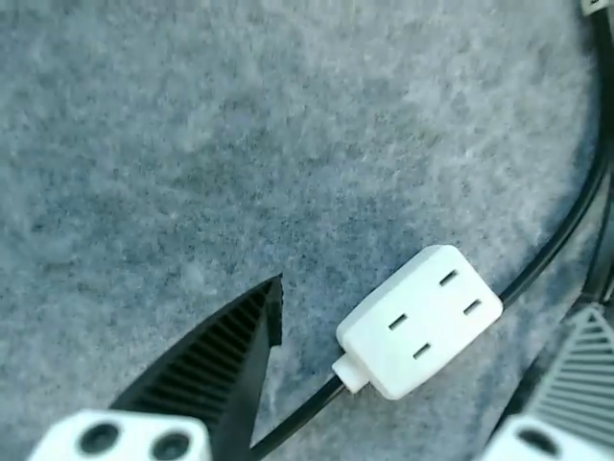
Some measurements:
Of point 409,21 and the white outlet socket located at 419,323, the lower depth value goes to the white outlet socket located at 419,323.
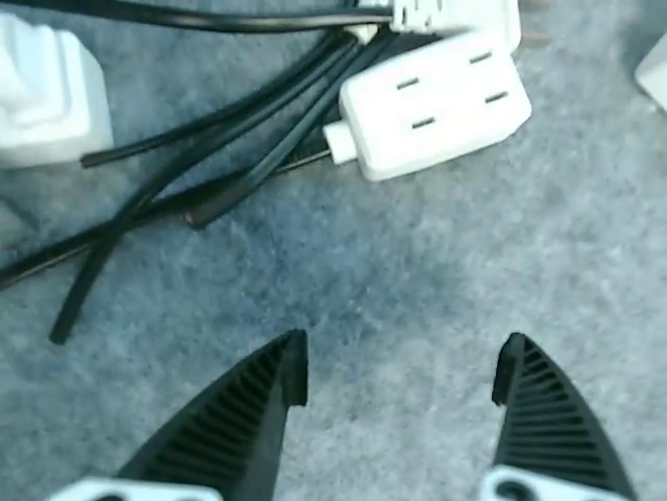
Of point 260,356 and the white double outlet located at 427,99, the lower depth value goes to point 260,356.
